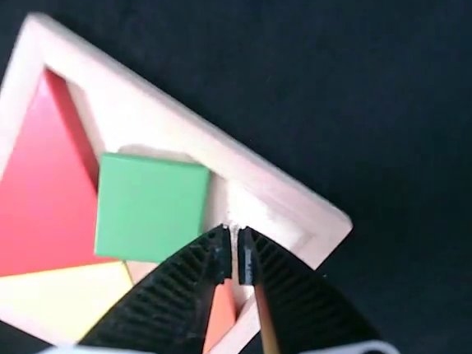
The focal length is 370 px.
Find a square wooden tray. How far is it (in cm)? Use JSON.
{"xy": [271, 189], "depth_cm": 13.2}
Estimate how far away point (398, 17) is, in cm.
11.5
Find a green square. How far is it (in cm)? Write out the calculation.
Location: (150, 207)
Edges: (98, 203), (203, 216)
Apparent size = √((203 - 98)² + (216 - 203)²) = 106 px
Physical size ≈ 3.7 cm
Depth = focal length · physical size / apparent size = 370 · 3.7 / 106 = 12.9 cm
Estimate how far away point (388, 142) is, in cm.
13.0
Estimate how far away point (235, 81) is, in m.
0.124
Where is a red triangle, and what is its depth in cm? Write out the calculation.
Location: (41, 194)
Edges: (33, 98), (56, 269)
Apparent size = √((56 - 33)² + (269 - 98)²) = 173 px
Physical size ≈ 6.6 cm
Depth = focal length · physical size / apparent size = 370 · 6.6 / 173 = 14.1 cm
